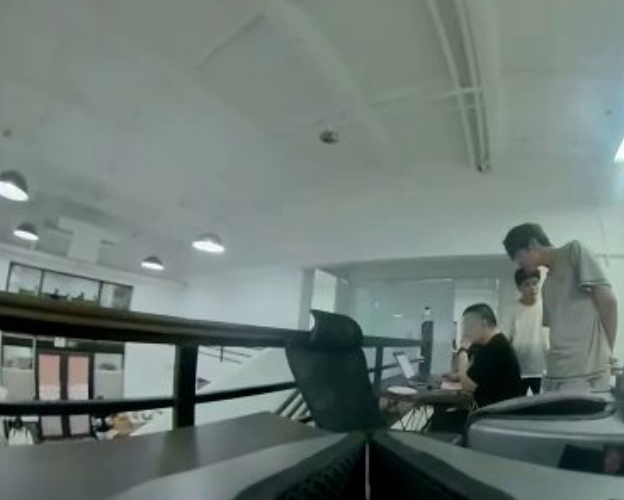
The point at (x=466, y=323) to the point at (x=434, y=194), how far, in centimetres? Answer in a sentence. As the crow flies, the point at (x=466, y=323) to the point at (x=434, y=194) is 245.8 centimetres.
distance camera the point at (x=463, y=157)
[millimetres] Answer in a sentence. The point at (x=463, y=157) lies at roughly 3219 millimetres from the camera.
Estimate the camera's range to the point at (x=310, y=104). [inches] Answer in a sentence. The z-distance from the camera to the point at (x=310, y=104) is 119.8 inches.
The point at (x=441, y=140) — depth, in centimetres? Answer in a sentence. Measured from the camera, the point at (x=441, y=140) is 307.2 centimetres away.
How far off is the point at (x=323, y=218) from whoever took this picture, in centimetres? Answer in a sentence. From the lens, the point at (x=323, y=218) is about 431.6 centimetres away.
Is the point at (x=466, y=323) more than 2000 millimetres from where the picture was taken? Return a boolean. false
